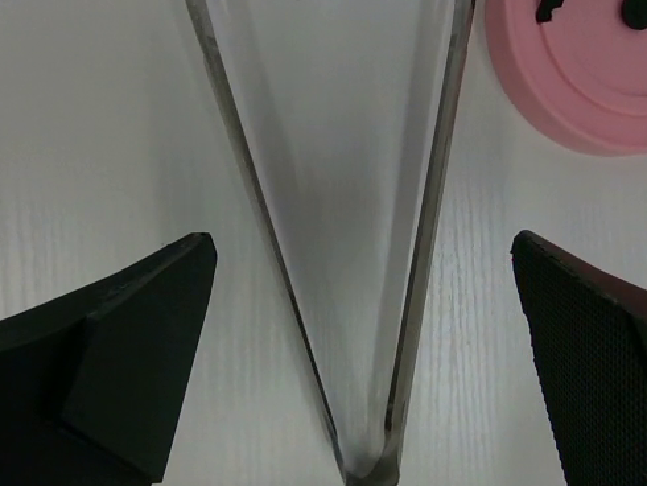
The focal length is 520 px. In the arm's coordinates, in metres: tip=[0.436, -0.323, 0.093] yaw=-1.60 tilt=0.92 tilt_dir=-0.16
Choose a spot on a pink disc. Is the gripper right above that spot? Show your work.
Pink disc: at (634, 58)
Going straight down, the gripper lands at: (332, 230)
Error right in the image ≈ 0.127 m
Error up in the image ≈ 0.073 m
Image right, in the arm's axes = (cos(yaw), sin(yaw)) = (cos(-1.60), sin(-1.60)) = (-0.029, -1.000)
Image up, in the arm's axes = (-sin(yaw), cos(yaw)) = (1.000, -0.029)
Move = error right × image right + error up × image up = 0.127 × (-0.029, -1.000) + 0.073 × (1.000, -0.029) = (0.069, -0.129) m
Goal = tip + move = (0.436, -0.323) + (0.069, -0.129) = (0.505, -0.452) m
Distance to move = √(0.069² + (-0.129)²) = 0.146 m
Lined up (within 0.02 m)? 0.146 ≥ 0.02, so no
